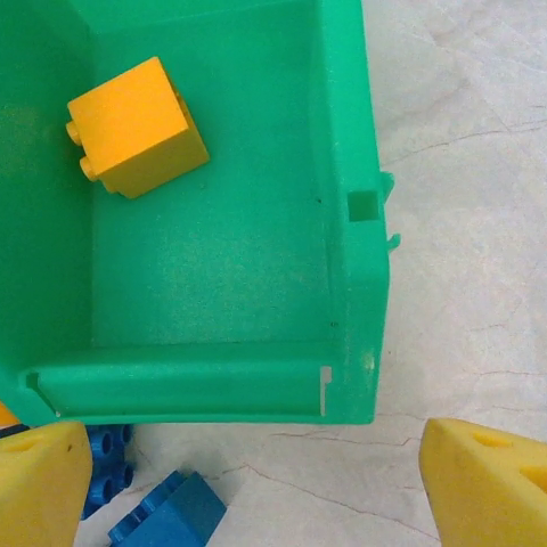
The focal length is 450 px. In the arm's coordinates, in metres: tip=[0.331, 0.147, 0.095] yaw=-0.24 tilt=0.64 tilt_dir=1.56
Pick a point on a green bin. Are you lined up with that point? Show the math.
Green bin: pixel (229, 376)
Where the gripper would land if lowered vertically: (279, 411)
Offset right in the image: about -0.014 m
Offset up in the image: about 0.011 m
Image right, in the arm's axes = (cos(yaw), sin(yaw)) = (cos(-0.24), sin(-0.24)) = (0.971, -0.238)
Image up, in the arm's axes = (-sin(yaw), cos(yaw)) = (0.238, 0.971)
Move = offset right * image right + offset up * image up = -0.014 * (0.971, -0.238) + 0.011 * (0.238, 0.971) = (-0.011, 0.014) m
Target = tip + move = (0.331, 0.147) + (-0.011, 0.014) = (0.320, 0.161) m
Distance to move = sqrt((-0.011)^2 + 0.014^2) = 0.018 m
Lined up (within 0.02 m)? 0.018 < 0.02, so yes
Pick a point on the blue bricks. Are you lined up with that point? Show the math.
Blue bricks: pixel (165, 514)
Where the gripper would land if lowered vertically: (279, 411)
Offset right in the image: about -0.039 m
Offset up in the image: about -0.034 m
Image right, in the arm's axes = (cos(yaw), sin(yaw)) = (cos(-0.24), sin(-0.24)) = (0.971, -0.238)
Image up, in the arm's axes = (-sin(yaw), cos(yaw)) = (0.238, 0.971)
Move = offset right * image right + offset up * image up = -0.039 * (0.971, -0.238) + (-0.034) * (0.238, 0.971) = (-0.046, -0.024) m
Target = tip + move = (0.331, 0.147) + (-0.046, -0.024) = (0.285, 0.123) m
Distance to move = sqrt((-0.046)^2 + (-0.024)^2) = 0.052 m
Lined up (within 0.02 m)? 0.052 >= 0.02, so no
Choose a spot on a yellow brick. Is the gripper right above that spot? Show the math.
Yellow brick: pixel (138, 125)
Where the gripper would land if lowered vertically: (279, 411)
Offset right in the image: about -0.048 m
Offset up in the image: about 0.098 m
Image right, in the arm's axes = (cos(yaw), sin(yaw)) = (cos(-0.24), sin(-0.24)) = (0.971, -0.238)
Image up, in the arm's axes = (-sin(yaw), cos(yaw)) = (0.238, 0.971)
Move = offset right * image right + offset up * image up = -0.048 * (0.971, -0.238) + 0.098 * (0.238, 0.971) = (-0.023, 0.107) m
Target = tip + move = (0.331, 0.147) + (-0.023, 0.107) = (0.308, 0.254) m
Distance to move = sqrt((-0.023)^2 + 0.107^2) = 0.109 m
Lined up (within 0.02 m)? 0.109 >= 0.02, so no
